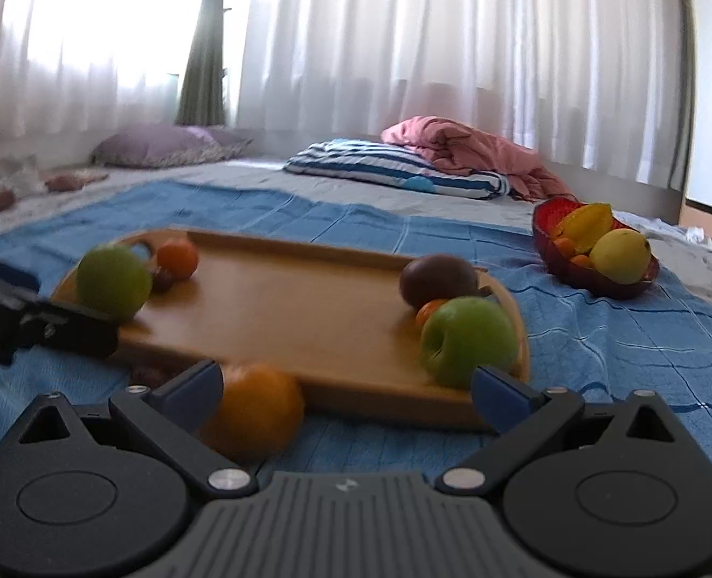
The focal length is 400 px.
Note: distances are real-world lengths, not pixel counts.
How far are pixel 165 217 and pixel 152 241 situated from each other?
18.5 centimetres

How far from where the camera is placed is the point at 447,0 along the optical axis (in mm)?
1399

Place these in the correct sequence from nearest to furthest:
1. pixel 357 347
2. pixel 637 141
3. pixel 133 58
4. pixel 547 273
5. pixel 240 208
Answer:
pixel 357 347 → pixel 547 273 → pixel 240 208 → pixel 133 58 → pixel 637 141

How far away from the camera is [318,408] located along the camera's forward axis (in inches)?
8.58

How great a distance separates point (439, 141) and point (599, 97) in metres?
0.94

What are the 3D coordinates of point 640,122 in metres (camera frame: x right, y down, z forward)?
(1.293, -0.729, 1.366)

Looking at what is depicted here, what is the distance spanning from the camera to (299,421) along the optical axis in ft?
0.60

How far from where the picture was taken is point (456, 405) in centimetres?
20.8

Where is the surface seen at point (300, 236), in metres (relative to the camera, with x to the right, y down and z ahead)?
(-0.076, -0.072, 0.547)

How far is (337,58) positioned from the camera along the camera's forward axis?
1.59 meters

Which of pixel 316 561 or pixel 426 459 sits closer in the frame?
pixel 316 561

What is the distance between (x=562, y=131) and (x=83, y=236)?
5.741 feet

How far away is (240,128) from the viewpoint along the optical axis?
5.859 ft

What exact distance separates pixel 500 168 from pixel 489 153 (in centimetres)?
8.8

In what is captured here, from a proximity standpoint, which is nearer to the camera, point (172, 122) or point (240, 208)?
point (240, 208)

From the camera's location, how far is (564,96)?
56.62 inches

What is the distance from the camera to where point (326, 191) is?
988 millimetres

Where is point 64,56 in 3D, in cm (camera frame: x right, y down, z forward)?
(-98.9, -77.4, 92.0)

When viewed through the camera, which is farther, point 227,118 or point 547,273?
point 227,118

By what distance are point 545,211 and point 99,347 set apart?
2.001 ft

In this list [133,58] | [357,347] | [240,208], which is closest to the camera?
[357,347]

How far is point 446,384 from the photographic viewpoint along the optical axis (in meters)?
0.22

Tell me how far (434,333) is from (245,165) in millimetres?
1350
